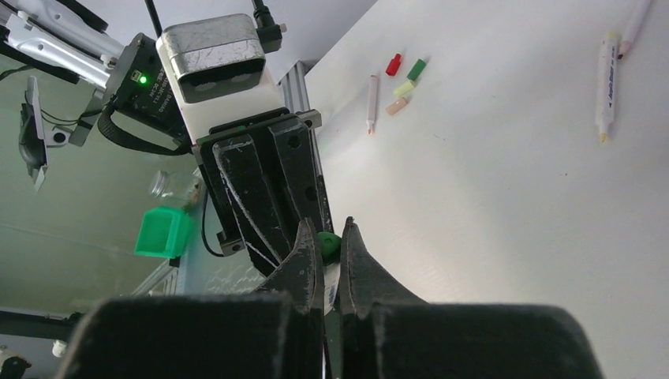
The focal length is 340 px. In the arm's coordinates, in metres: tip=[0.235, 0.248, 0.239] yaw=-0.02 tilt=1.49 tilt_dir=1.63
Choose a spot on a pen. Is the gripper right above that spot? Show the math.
Pen: at (609, 43)
Going straight down, the gripper lands at: (517, 313)
Gap right in the image ≈ 0.148 m
Gap up in the image ≈ 0.216 m
Image right, in the arm's axes = (cos(yaw), sin(yaw)) = (cos(-0.02), sin(-0.02)) = (1.000, -0.020)
Image up, in the arm's axes = (-sin(yaw), cos(yaw)) = (0.020, 1.000)
Move = gap right × image right + gap up × image up = 0.148 × (1.000, -0.020) + 0.216 × (0.020, 1.000) = (0.152, 0.213) m
New position = tip + move = (0.235, 0.248) + (0.152, 0.213) = (0.387, 0.461) m
Length of the move = √(0.152² + 0.213²) = 0.262 m
Lined up (within 0.02 m)? 0.262 ≥ 0.02, so no
